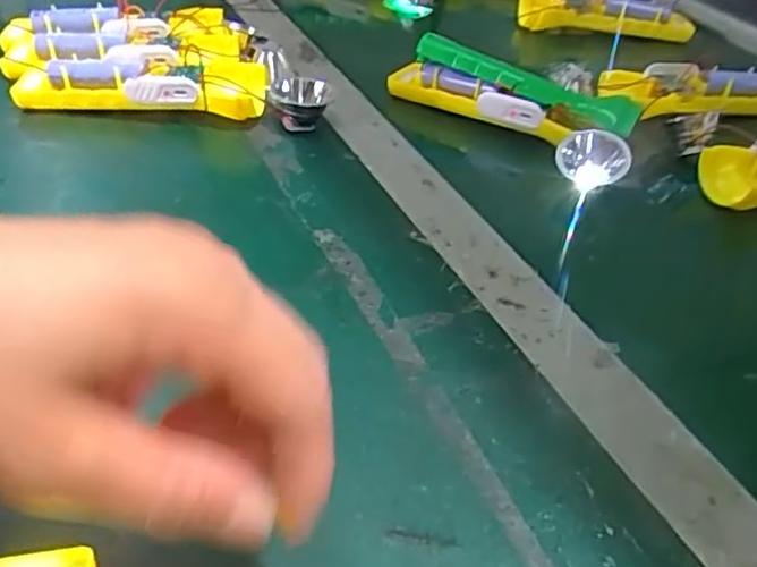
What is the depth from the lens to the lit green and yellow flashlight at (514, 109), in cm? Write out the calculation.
Edges: (387, 75), (632, 158)
Physical size across the line of sight ≈ 18.7 cm
Apparent size = √((632 - 387)² + (158 - 75)²) = 259 px
Focal length ≈ 710 px
Depth = focal length × physical size / apparent size = 710 × 18.7 / 259 = 51.3 cm
